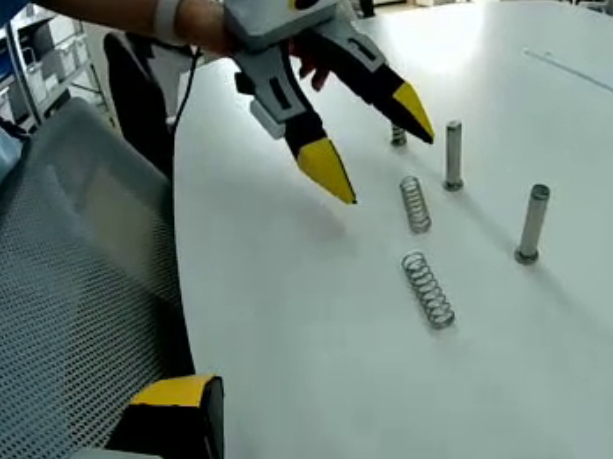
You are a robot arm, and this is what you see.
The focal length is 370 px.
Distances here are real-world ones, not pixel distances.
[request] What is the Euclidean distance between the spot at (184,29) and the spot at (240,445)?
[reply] Approximately 29.5 cm.
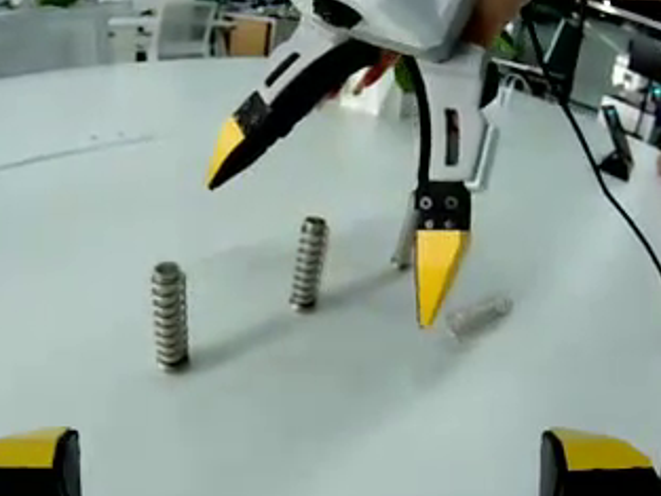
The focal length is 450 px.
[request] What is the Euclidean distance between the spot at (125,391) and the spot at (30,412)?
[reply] Approximately 4.9 cm.
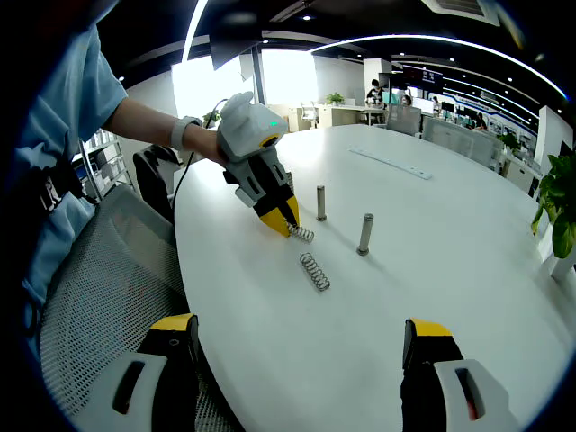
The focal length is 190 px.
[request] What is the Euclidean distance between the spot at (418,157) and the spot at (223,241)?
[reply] Approximately 68.6 cm.
